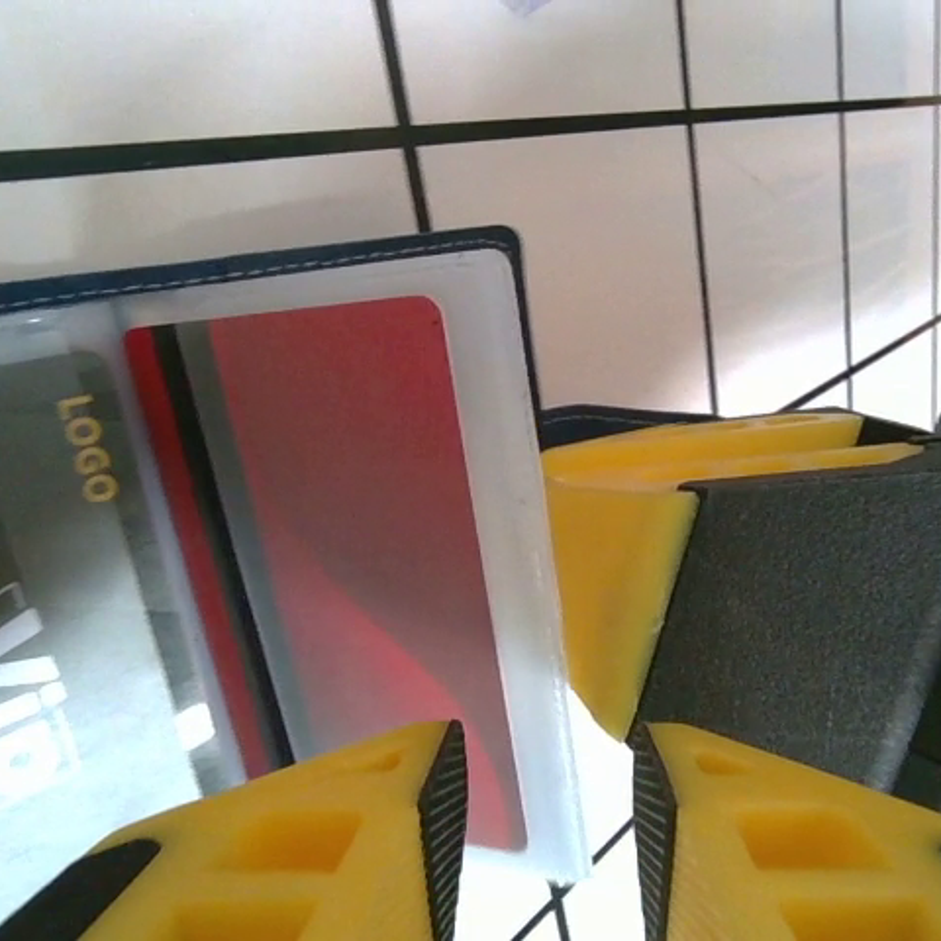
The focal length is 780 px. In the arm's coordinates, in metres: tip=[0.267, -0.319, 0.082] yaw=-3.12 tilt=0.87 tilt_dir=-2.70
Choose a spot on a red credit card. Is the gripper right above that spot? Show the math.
Red credit card: pixel (289, 538)
Where the gripper would land: (318, 650)
Offset right in the image ≈ -0.005 m
Offset up in the image ≈ 0.020 m
Image right, in the arm's axes = (cos(yaw), sin(yaw)) = (cos(-3.12), sin(-3.12)) = (-1.000, -0.022)
Image up, in the arm's axes = (-sin(yaw), cos(yaw)) = (0.022, -1.000)
Move = offset right × image right + offset up × image up = -0.005 × (-1.000, -0.022) + 0.020 × (0.022, -1.000) = (0.005, -0.020) m
Goal = tip + move = (0.267, -0.319) + (0.005, -0.020) = (0.272, -0.339) m
Distance to move = √(0.005² + (-0.020)²) = 0.021 m
Lined up (within 0.02 m)? 0.021 ≥ 0.02, so no
